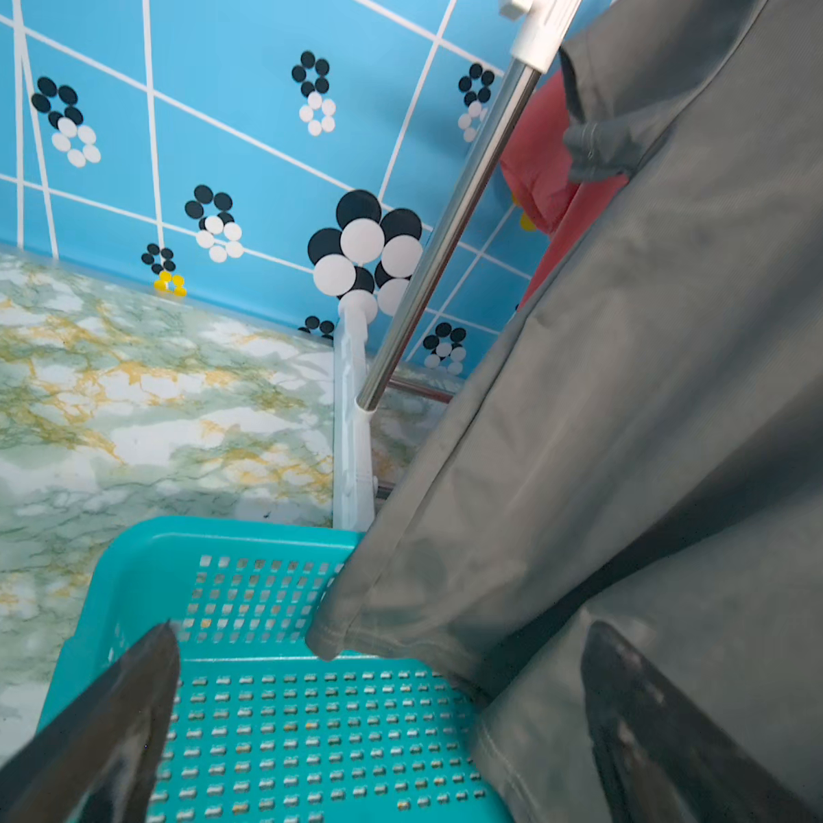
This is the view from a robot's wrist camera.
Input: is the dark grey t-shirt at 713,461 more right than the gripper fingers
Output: yes
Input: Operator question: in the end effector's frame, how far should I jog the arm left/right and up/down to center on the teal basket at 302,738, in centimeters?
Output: Move the gripper 4.6 cm to the left and 24.7 cm down.
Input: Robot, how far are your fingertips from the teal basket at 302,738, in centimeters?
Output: The teal basket at 302,738 is 27.5 cm away.
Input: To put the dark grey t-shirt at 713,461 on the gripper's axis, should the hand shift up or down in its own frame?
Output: It's down.
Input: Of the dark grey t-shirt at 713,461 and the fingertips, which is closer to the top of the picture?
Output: The dark grey t-shirt at 713,461 is closer to the top edge than the fingertips.
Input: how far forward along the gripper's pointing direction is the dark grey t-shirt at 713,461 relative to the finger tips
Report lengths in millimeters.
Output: Around 106 mm to go.
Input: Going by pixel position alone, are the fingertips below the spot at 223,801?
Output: No.
